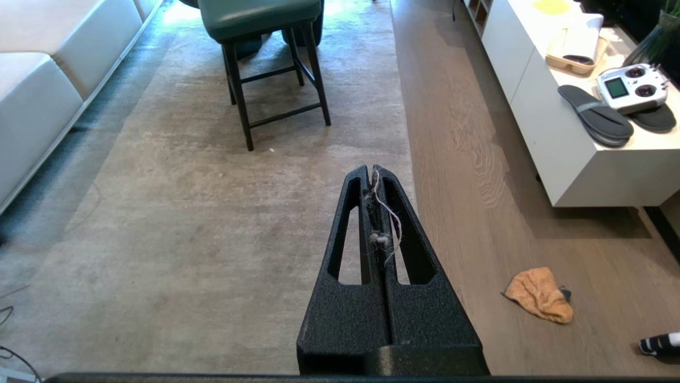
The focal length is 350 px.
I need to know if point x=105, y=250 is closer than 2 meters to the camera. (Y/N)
Y
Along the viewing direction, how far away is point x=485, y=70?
1.96 meters
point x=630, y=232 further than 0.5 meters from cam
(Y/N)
Y
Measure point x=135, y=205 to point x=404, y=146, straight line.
1.21 meters
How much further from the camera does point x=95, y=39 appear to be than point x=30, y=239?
0.35 meters
